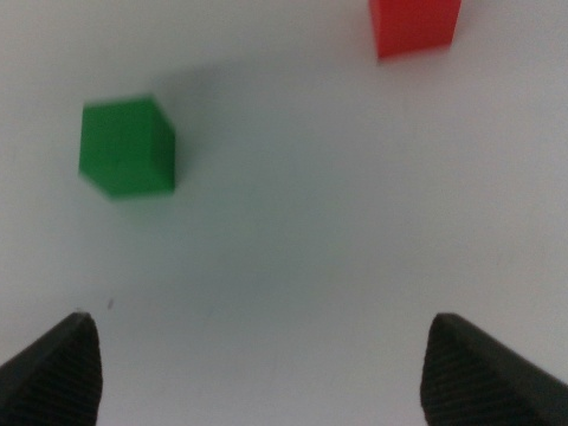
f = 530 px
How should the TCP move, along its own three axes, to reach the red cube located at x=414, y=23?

11.3 centimeters right / 6.5 centimeters up / 27.7 centimeters forward

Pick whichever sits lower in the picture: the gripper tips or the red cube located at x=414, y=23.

the gripper tips

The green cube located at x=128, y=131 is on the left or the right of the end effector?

left

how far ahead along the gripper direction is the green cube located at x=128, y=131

24.3 centimeters

